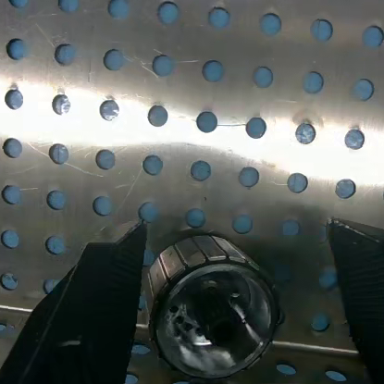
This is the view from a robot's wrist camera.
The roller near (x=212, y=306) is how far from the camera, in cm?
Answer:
Looks like 9.7 centimetres.
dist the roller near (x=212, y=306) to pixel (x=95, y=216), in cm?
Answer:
Roughly 5.0 centimetres in a straight line.
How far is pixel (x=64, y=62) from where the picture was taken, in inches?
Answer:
Close to 4.6 inches.
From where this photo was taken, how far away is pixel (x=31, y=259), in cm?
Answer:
The depth is 12.4 centimetres.
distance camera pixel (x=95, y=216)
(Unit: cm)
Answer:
About 12.2 centimetres.
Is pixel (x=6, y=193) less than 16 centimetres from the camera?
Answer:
Yep
